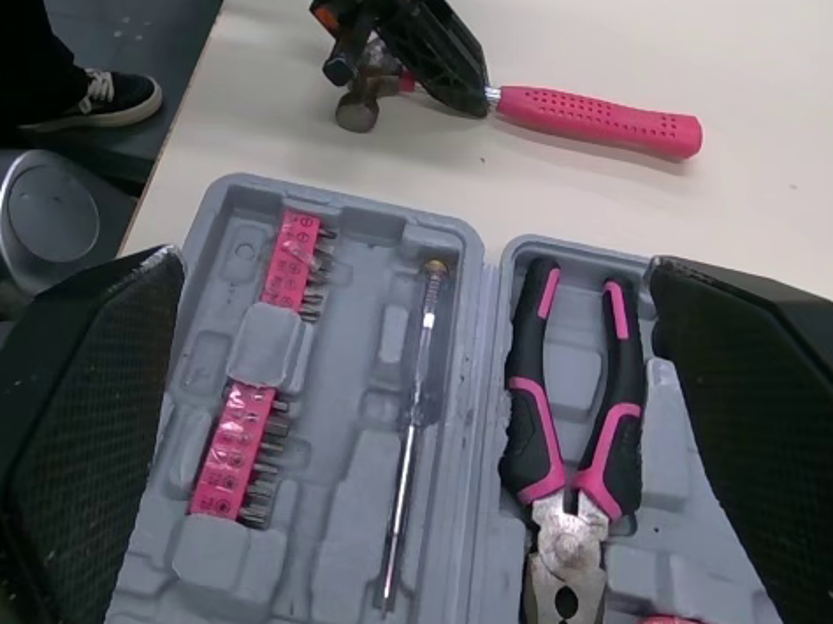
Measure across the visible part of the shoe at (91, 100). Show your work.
Real size: about 9.5 cm
Edges: (89, 69), (93, 127)
Size in pixels = sqrt((93 - 89)^2 + (127 - 69)^2) = 58 px
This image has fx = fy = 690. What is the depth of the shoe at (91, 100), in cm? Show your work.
Depth = focal length * real size / size in pixels = 690 * 9.5 / 58 = 113.0 cm
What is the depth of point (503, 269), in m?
0.279
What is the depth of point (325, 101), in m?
0.353
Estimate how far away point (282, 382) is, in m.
0.246
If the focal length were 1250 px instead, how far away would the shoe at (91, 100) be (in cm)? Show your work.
Depth = focal length * real size / size in pixels = 1250 * 9.5 / 58 = 204.7 cm
